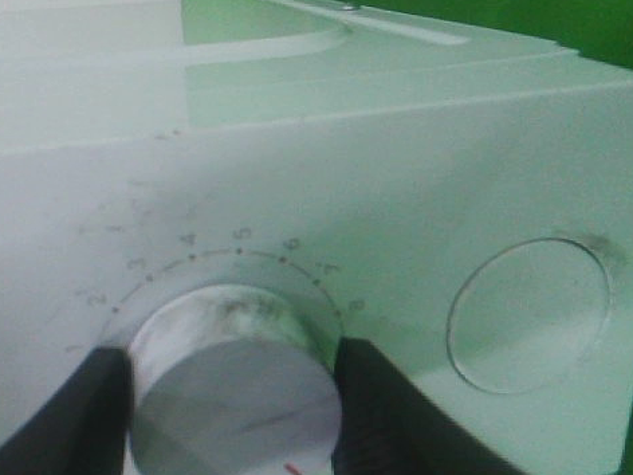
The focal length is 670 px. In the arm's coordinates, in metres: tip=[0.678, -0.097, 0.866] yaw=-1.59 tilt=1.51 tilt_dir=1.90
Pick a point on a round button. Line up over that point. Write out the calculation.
Round button: at (527, 313)
Going straight down, the gripper lands at: (219, 395)
Error right in the picture ≈ -0.014 m, after correcting for the viewing angle (in raw pixels, the point is right of the landing spot)
Error up in the picture ≈ 0.002 m
Picture right, in the arm's axes = (cos(yaw), sin(yaw)) = (cos(-1.59), sin(-1.59)) = (-0.019, -1.000)
Picture up, in the arm's axes = (-sin(yaw), cos(yaw)) = (1.000, -0.019)
Move = error right × picture right + error up × picture up = -0.014 × (-0.019, -1.000) + 0.002 × (1.000, -0.019) = (0.002, 0.014) m
Goal = tip + move = (0.678, -0.097) + (0.002, 0.014) = (0.680, -0.083) m
Distance to move = √(0.002² + 0.014²) = 0.014 m
Lined up already (within 0.02 m)? 0.014 < 0.02, so yes
